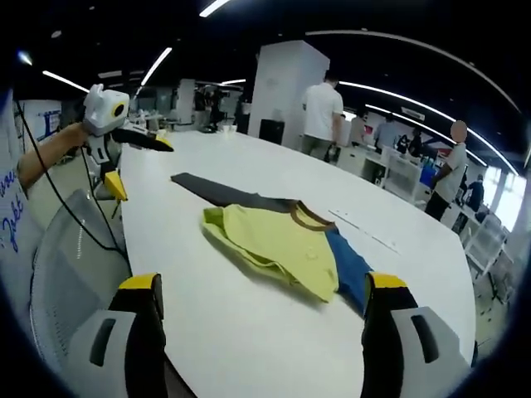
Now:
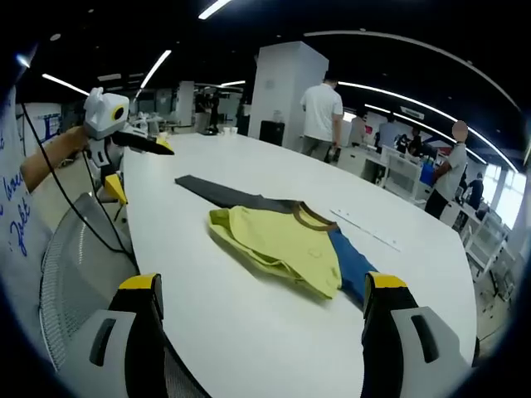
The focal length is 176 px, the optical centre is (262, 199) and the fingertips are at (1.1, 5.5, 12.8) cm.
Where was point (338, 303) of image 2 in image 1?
[335, 307]
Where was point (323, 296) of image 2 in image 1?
[319, 299]
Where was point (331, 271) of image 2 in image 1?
[328, 273]
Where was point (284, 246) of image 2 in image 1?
[280, 247]
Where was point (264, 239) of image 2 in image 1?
[258, 239]
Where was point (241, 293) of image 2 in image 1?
[234, 294]
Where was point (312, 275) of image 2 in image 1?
[307, 278]
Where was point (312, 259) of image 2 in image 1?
[308, 260]
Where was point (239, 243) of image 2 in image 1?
[232, 242]
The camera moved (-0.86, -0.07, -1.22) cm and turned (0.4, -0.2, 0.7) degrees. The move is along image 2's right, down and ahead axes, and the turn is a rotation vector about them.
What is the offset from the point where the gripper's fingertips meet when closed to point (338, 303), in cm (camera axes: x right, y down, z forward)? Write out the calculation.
Same point in image 1: (335, 307)
Lens distortion: too large to triangulate
Depth: about 26.4 cm
Right of the camera: about 14.2 cm
Down from the camera: about 19.4 cm
From the fingertips = (right, down, depth) - fingertips = (14.2, 19.4, 26.4) - (1.1, 5.5, 12.8) = (13.1, 13.9, 13.6) cm
Between the fingers? no
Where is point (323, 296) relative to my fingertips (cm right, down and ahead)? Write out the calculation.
Same point in image 1: (319, 299)
Lens distortion: too large to triangulate
Depth: about 26.1 cm
Right of the camera: about 10.6 cm
Down from the camera: about 17.0 cm
From the fingertips = (right, down, depth) - fingertips = (10.6, 17.0, 26.1) - (1.1, 5.5, 12.8) = (9.5, 11.5, 13.3) cm
Between the fingers? no
